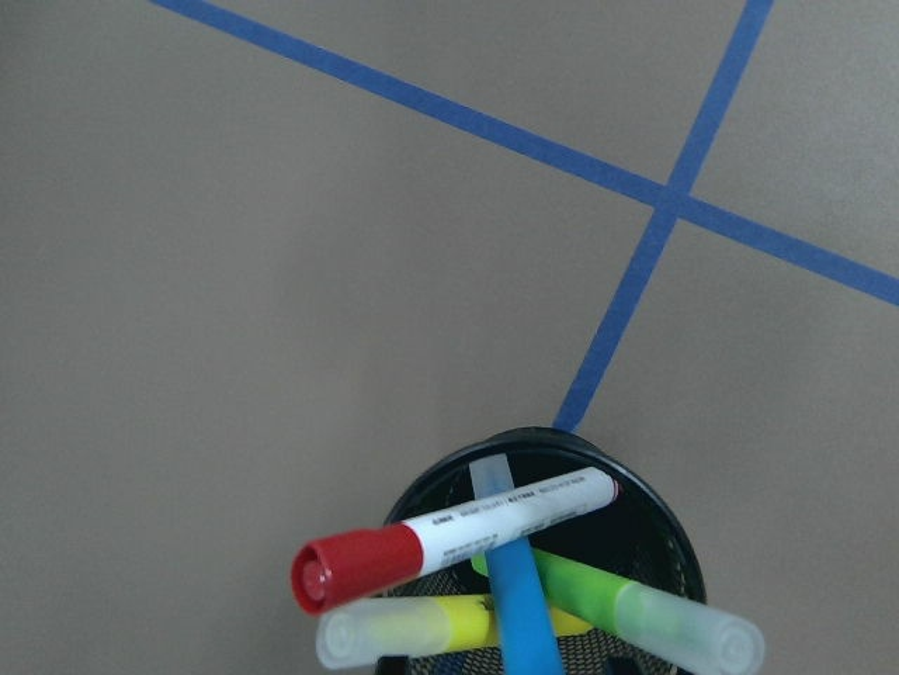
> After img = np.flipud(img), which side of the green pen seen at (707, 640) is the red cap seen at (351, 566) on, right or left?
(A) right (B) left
B
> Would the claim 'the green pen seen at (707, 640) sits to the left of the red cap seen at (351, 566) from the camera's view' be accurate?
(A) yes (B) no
B
